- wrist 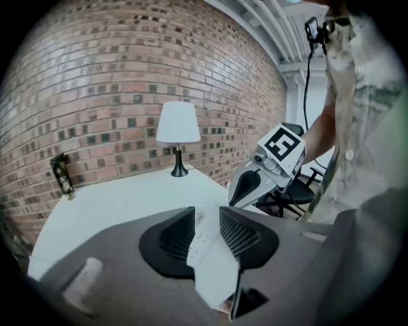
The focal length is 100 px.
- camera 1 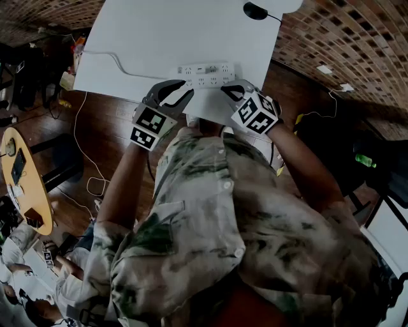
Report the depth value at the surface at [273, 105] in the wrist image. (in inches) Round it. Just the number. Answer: 49
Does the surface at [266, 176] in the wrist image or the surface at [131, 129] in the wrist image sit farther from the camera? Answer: surface at [131, 129] in the wrist image
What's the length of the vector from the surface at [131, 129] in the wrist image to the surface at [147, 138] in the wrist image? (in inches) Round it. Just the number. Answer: 4
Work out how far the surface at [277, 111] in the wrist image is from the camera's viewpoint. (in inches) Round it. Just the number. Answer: 56
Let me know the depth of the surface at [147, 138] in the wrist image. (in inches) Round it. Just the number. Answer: 18
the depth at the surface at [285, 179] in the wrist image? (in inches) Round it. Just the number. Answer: 6
